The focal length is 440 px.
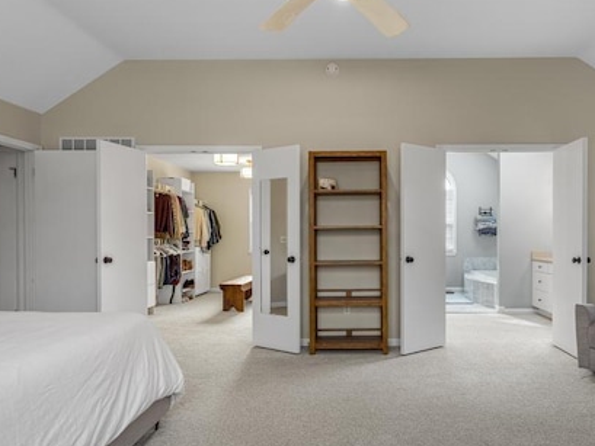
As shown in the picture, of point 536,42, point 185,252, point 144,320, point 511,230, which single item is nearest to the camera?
point 144,320

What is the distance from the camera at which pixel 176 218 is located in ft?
23.9

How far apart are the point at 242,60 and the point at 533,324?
15.3 ft

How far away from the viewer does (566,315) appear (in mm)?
3973

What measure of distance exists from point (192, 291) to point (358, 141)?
4.70m

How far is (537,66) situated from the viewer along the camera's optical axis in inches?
170

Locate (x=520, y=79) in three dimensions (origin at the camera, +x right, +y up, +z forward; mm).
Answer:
(2281, 1471, 4340)

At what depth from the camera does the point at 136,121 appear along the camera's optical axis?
190 inches

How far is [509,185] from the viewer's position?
645 centimetres

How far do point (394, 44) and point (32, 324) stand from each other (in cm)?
365

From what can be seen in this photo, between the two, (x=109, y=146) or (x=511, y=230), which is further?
(x=511, y=230)

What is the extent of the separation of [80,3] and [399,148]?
297 cm

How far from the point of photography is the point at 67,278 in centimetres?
484

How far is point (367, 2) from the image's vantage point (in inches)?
91.6

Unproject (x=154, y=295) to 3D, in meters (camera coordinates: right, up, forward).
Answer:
(-2.10, -1.10, 6.89)

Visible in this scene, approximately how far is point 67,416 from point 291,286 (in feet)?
8.88

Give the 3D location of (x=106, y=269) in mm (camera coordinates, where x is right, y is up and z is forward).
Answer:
(-1768, -449, 4404)

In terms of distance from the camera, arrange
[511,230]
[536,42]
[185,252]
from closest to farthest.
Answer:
[536,42], [511,230], [185,252]

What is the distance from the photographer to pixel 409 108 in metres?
4.48

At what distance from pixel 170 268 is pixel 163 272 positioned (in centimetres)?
13

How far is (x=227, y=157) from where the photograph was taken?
7271 millimetres

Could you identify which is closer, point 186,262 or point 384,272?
point 384,272

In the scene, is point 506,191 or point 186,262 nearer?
point 506,191
